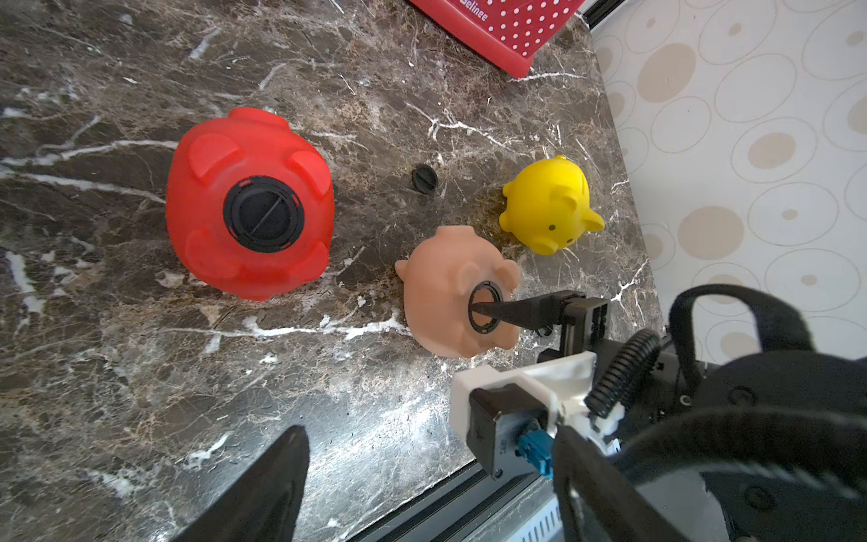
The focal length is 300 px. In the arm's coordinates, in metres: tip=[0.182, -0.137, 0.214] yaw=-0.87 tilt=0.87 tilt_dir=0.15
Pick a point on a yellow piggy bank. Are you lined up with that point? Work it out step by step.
Yellow piggy bank: at (549, 215)
Where the gripper would land if it went straight down: (305, 384)
Offset right in the image ≈ 0.247 m
Offset up in the image ≈ 0.174 m
Image right, in the arm's axes = (cos(yaw), sin(yaw)) = (cos(-0.87), sin(-0.87)) = (0.645, -0.764)
Image up, in the arm's axes = (-sin(yaw), cos(yaw)) = (0.764, 0.645)
Move = offset right × image right + offset up × image up = 0.247 × (0.645, -0.764) + 0.174 × (0.764, 0.645) = (0.292, -0.076) m
Goal = tip + move = (0.182, -0.137) + (0.292, -0.076) = (0.474, -0.213) m
Length of the move = √(0.292² + (-0.076)²) = 0.302 m
Lined up (within 0.02 m)? 0.302 ≥ 0.02, so no
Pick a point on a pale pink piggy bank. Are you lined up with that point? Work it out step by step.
Pale pink piggy bank: at (455, 269)
Where the gripper would land if it went straight down: (305, 384)
Offset right in the image ≈ 0.093 m
Offset up in the image ≈ 0.087 m
Image right, in the arm's axes = (cos(yaw), sin(yaw)) = (cos(-0.87), sin(-0.87)) = (0.645, -0.764)
Image up, in the arm's axes = (-sin(yaw), cos(yaw)) = (0.764, 0.645)
Move = offset right × image right + offset up × image up = 0.093 × (0.645, -0.764) + 0.087 × (0.764, 0.645) = (0.126, -0.015) m
Goal = tip + move = (0.182, -0.137) + (0.126, -0.015) = (0.308, -0.152) m
Length of the move = √(0.126² + (-0.015)²) = 0.127 m
Lined up (within 0.02 m)? 0.127 ≥ 0.02, so no
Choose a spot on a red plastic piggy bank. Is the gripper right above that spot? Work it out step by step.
Red plastic piggy bank: at (251, 190)
Where the gripper would land if it went straight down: (305, 384)
Offset right in the image ≈ -0.059 m
Offset up in the image ≈ 0.114 m
Image right, in the arm's axes = (cos(yaw), sin(yaw)) = (cos(-0.87), sin(-0.87)) = (0.645, -0.764)
Image up, in the arm's axes = (-sin(yaw), cos(yaw)) = (0.764, 0.645)
Move = offset right × image right + offset up × image up = -0.059 × (0.645, -0.764) + 0.114 × (0.764, 0.645) = (0.049, 0.119) m
Goal = tip + move = (0.182, -0.137) + (0.049, 0.119) = (0.231, -0.018) m
Length of the move = √(0.049² + 0.119²) = 0.129 m
Lined up (within 0.02 m)? 0.129 ≥ 0.02, so no
